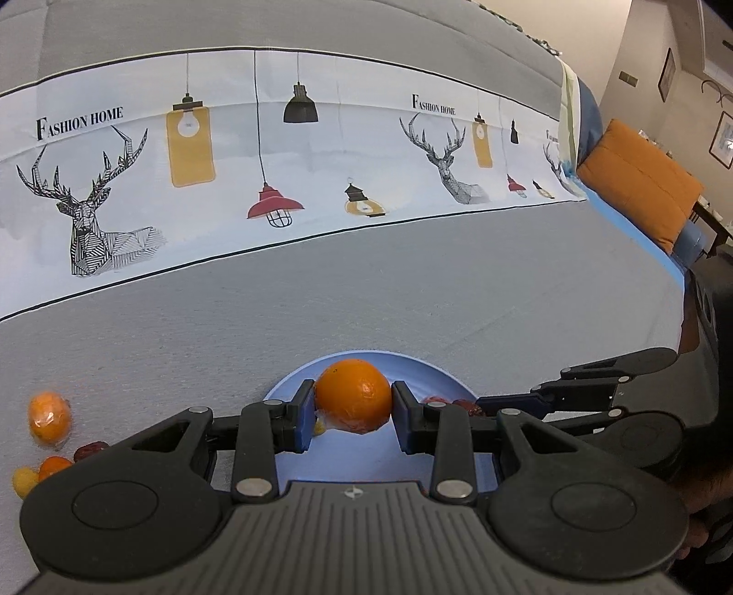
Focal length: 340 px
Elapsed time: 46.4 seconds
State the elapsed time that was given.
The elapsed time is 46.4 seconds.
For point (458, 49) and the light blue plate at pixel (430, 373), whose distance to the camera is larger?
Point (458, 49).
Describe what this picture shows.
A black gripper holds an orange fruit over a light blue plate on a grey surface, with more fruit to the left and a white printed band of deer and lamps behind.
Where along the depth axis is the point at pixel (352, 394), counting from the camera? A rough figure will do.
Around 13 cm.
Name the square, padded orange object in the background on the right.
A cushion
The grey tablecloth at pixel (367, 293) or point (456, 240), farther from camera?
Point (456, 240).
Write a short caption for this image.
A gripper holding an orange above a plate.
